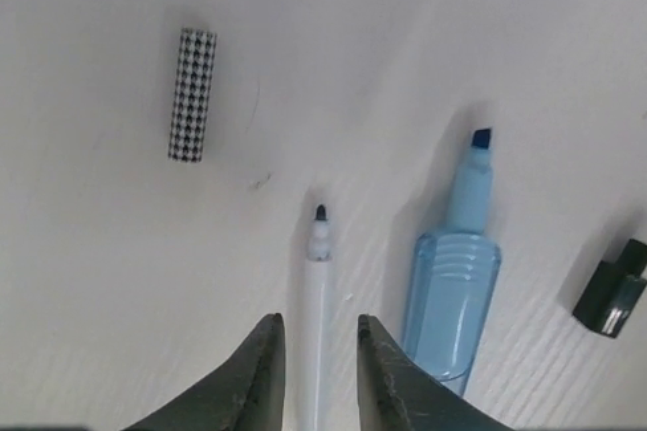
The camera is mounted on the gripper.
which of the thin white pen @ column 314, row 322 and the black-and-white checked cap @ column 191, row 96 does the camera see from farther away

thin white pen

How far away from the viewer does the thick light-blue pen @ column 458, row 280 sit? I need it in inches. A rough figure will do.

7

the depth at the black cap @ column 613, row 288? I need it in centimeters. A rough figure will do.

19

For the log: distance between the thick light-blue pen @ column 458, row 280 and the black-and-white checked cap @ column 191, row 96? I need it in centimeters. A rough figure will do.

10

